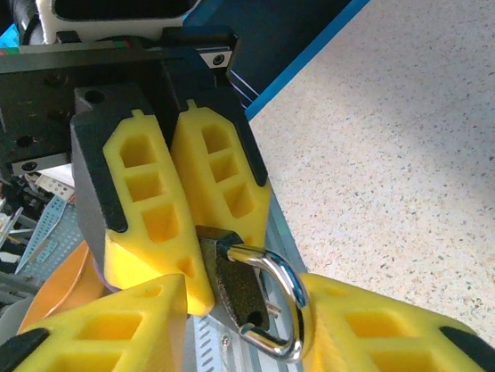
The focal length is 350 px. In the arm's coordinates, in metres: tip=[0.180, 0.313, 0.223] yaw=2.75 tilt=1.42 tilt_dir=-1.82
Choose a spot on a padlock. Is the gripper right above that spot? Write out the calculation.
Padlock: at (247, 287)
Going straight down, the gripper lands at: (248, 295)
Offset right in the image ≈ -0.001 m
Offset up in the image ≈ 0.004 m
Image right, in the arm's axes = (cos(yaw), sin(yaw)) = (cos(2.75), sin(2.75)) = (-0.924, 0.382)
Image up, in the arm's axes = (-sin(yaw), cos(yaw)) = (-0.382, -0.924)
Move = offset right × image right + offset up × image up = -0.001 × (-0.924, 0.382) + 0.004 × (-0.382, -0.924) = (-0.001, -0.004) m
New position = tip + move = (0.180, 0.313) + (-0.001, -0.004) = (0.179, 0.309) m
Length of the move = √((-0.001)² + (-0.004)²) = 0.004 m
Lined up (within 0.02 m)? 0.004 < 0.02, so yes
